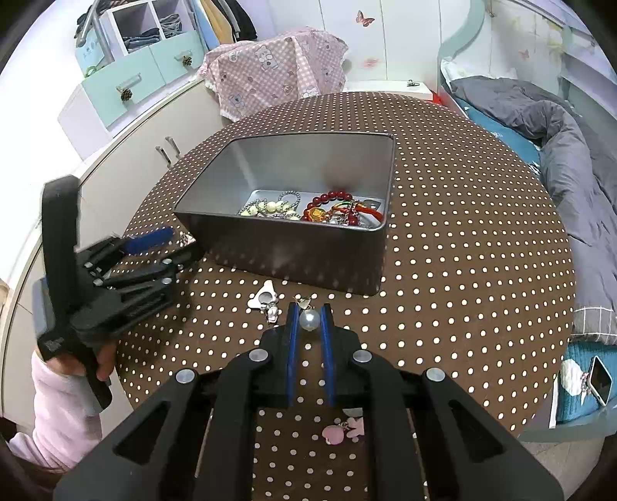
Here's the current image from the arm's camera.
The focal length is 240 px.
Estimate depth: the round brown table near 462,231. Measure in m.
Approx. 0.17 meters
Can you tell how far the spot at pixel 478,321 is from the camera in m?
Approx. 0.12 meters
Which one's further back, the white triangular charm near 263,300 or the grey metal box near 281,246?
The white triangular charm
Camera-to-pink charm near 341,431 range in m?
Approx. 0.10 meters
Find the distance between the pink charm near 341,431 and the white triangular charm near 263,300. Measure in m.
Approx. 0.10 meters
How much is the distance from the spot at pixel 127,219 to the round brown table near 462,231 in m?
Approx. 0.86 meters
